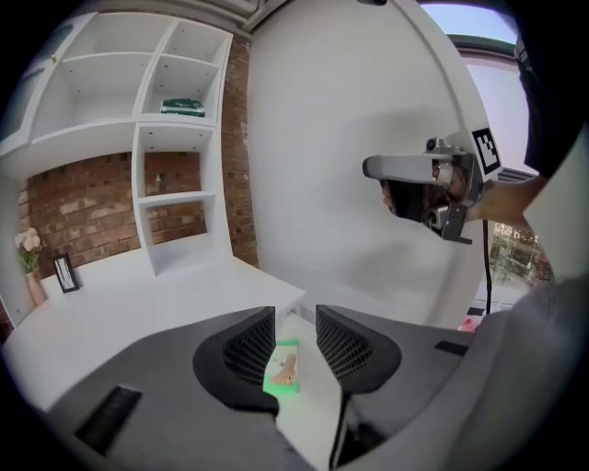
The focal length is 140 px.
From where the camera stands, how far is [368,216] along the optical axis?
465 millimetres

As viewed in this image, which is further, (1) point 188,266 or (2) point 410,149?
(1) point 188,266

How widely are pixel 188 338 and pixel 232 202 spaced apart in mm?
866

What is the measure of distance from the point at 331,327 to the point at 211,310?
10.73 inches

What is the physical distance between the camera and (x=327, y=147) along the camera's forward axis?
502 millimetres

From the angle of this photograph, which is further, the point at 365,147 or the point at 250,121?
the point at 250,121

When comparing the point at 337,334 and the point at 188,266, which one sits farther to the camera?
the point at 188,266

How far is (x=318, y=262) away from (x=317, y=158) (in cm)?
47.2

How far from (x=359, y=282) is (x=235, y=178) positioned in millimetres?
891

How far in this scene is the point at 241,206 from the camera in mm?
856

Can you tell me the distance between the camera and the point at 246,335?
6.8 centimetres

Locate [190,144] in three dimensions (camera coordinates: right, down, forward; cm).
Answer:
(-44.8, -38.7, 45.2)

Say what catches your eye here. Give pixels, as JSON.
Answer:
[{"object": "packet", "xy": [282, 369]}]

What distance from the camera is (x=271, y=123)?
0.653m

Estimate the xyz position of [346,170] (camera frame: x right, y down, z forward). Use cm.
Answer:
(19.3, -24.1, 47.8)

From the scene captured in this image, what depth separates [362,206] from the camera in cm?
47.1

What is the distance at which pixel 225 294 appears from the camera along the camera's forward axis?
0.954 ft

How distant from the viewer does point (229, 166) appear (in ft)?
2.496
